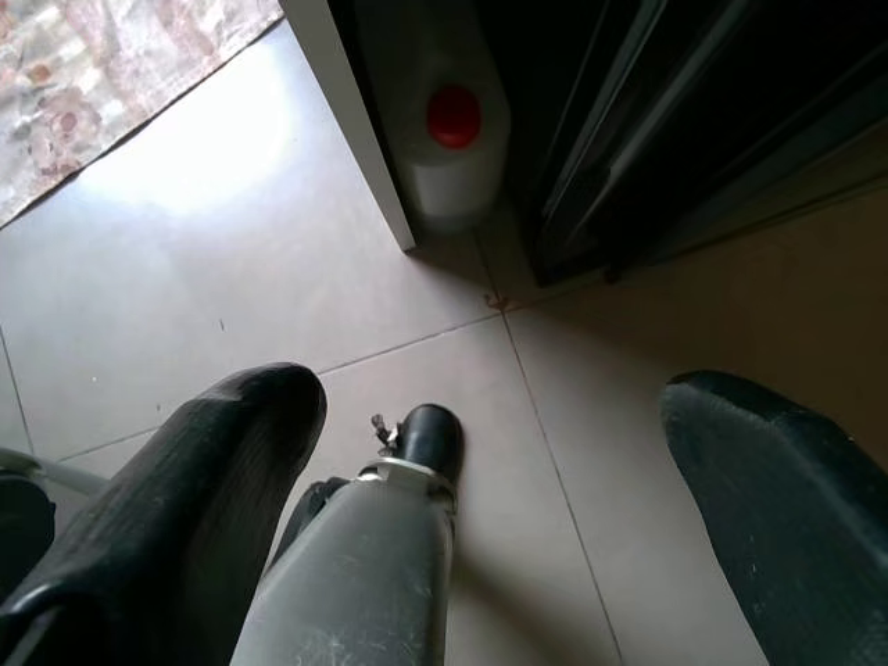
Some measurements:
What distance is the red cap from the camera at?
Around 43.5 cm.

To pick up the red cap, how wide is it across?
4.2 cm or so.

